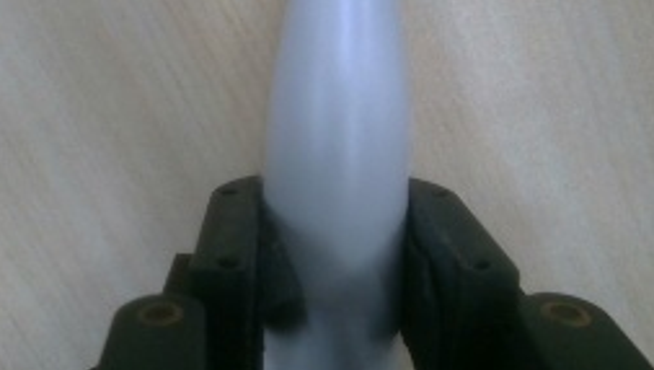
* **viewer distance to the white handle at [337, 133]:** 8.1 cm.
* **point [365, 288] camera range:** 8.5 cm.
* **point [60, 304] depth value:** 12.0 cm.
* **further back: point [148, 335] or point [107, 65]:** Point [107, 65].
